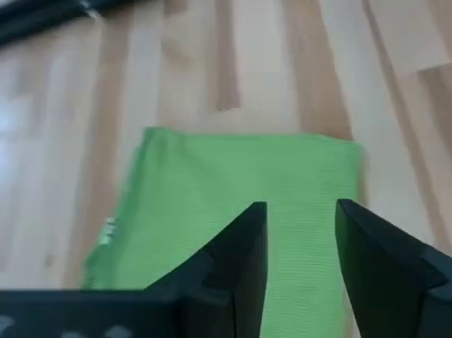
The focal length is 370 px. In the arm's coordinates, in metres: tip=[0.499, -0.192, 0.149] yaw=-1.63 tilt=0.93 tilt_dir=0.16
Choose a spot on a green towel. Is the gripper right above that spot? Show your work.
Green towel: at (202, 175)
Spot straight below the gripper: (351, 303)
Gap right in the picture ≈ -0.113 m
Gap up in the picture ≈ 0.108 m
Picture right, in the arm's axes = (cos(yaw), sin(yaw)) = (cos(-1.63), sin(-1.63)) = (-0.059, -0.998)
Picture up, in the arm's axes = (-sin(yaw), cos(yaw)) = (0.998, -0.059)
Move = gap right × picture right + gap up × picture up = -0.113 × (-0.059, -0.998) + 0.108 × (0.998, -0.059) = (0.114, 0.106) m
Goal = tip + move = (0.499, -0.192) + (0.114, 0.106) = (0.613, -0.086) m
Distance to move = √(0.114² + 0.106²) = 0.156 m
Lined up (within 0.02 m)? 0.156 ≥ 0.02, so no
